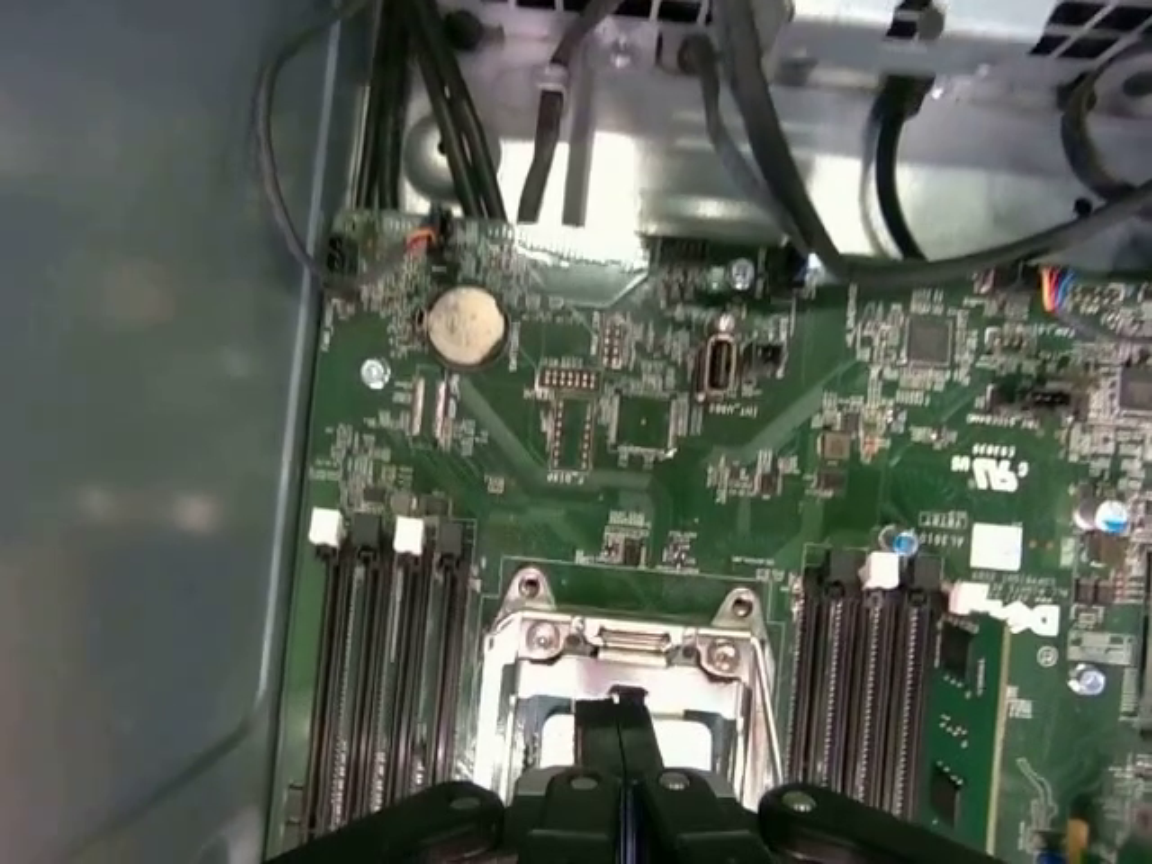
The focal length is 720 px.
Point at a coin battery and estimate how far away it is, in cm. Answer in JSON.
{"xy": [467, 326], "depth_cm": 18.5}
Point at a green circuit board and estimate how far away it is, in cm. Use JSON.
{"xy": [720, 449], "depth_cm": 18.9}
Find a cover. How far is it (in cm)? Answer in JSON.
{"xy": [623, 634], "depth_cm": 18.2}
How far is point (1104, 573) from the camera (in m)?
0.188
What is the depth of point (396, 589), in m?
0.184
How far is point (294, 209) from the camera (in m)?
0.174
